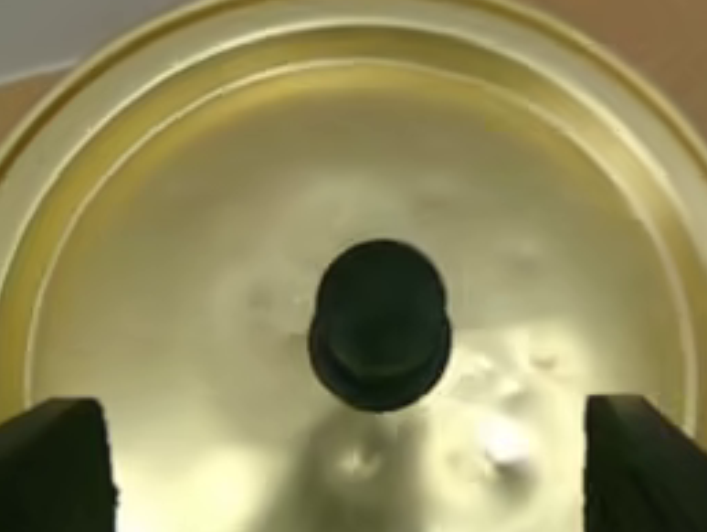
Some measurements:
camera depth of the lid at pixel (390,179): 22.0 cm
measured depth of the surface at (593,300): 21.4 cm
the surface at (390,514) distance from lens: 19.9 cm
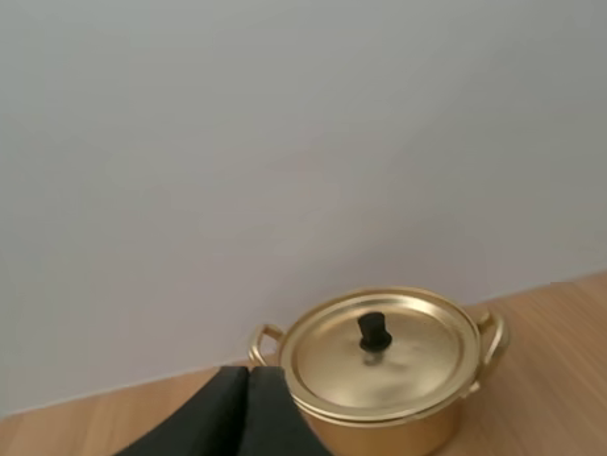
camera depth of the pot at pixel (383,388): 37.6 cm
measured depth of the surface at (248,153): 47.2 cm
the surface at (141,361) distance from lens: 54.5 cm
